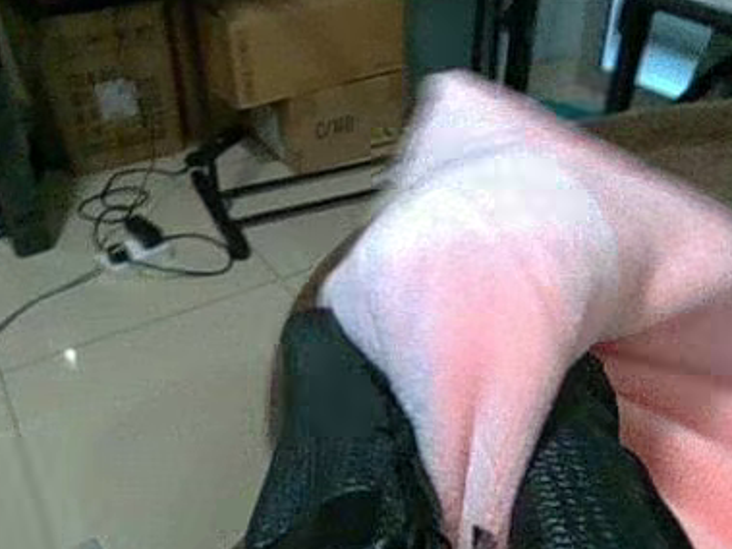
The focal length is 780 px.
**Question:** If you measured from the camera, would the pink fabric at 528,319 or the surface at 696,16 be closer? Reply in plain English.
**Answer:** The pink fabric at 528,319 is closest.

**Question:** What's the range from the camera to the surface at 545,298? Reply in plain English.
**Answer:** I'd estimate 6.6 centimetres.

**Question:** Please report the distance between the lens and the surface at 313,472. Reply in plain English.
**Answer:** I'd estimate 6.0 centimetres.

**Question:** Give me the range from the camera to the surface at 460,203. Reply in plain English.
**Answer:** I'd estimate 7.1 centimetres.

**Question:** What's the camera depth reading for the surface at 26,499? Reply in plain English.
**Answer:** Maybe 117.1 centimetres.

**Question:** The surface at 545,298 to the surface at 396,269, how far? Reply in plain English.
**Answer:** Straight line: 1.3 centimetres.

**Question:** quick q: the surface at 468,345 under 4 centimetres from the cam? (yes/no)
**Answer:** no

